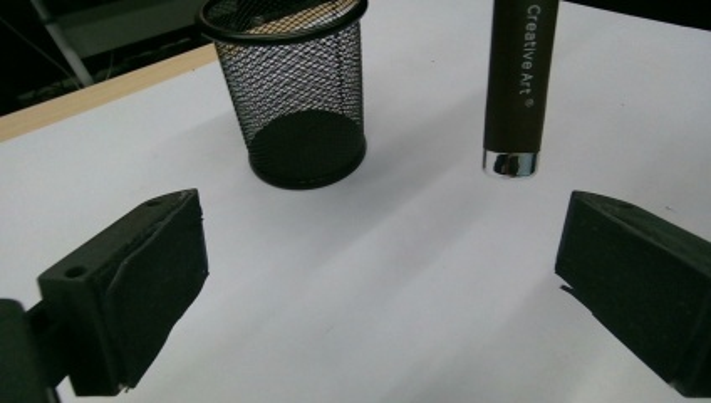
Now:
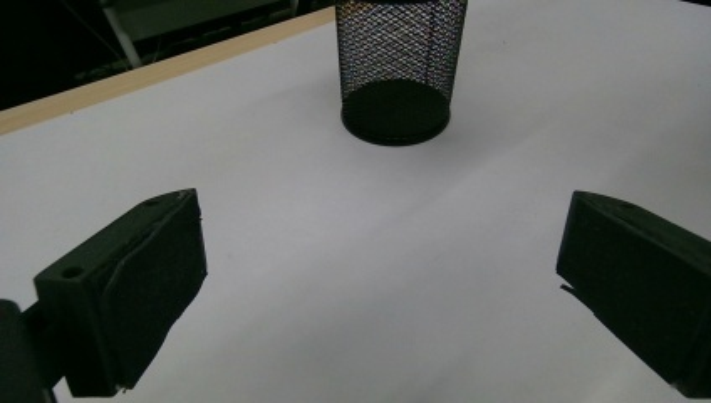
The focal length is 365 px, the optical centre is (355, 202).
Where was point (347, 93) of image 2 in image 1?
[255, 131]
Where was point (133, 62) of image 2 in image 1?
[83, 80]
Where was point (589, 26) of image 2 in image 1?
hidden
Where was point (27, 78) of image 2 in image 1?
out of view
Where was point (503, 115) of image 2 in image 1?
[432, 141]
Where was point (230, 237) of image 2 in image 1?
hidden
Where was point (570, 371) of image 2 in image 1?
out of view
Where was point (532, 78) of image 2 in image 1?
[465, 97]
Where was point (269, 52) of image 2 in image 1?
[190, 79]
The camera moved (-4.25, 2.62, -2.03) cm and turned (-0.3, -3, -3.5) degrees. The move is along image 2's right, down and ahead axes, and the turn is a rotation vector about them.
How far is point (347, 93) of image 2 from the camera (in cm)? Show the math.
Match in image 1: (255, 131)
Lens distortion: small
Corrected for the turn = (255, 131) rotated by (0.3, 3, 3.5) degrees = (280, 125)
Parallax in x = 280 - 347 = -67 px
Pixels from centre = 280 - 355 = -75 px
Depth = (focal length × move right - pixels from centre × move ahead) / parallax = (365 × (-4.25) - (-75) × (-2.03)) / (-67) = (-1551.25 - 152.25) / (-67) = -1703.5 / (-67) = 25.4 cm
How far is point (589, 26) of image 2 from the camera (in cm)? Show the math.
Match in image 1: hidden, so can't triangulate
Depth by eye ≈ 38.1 cm
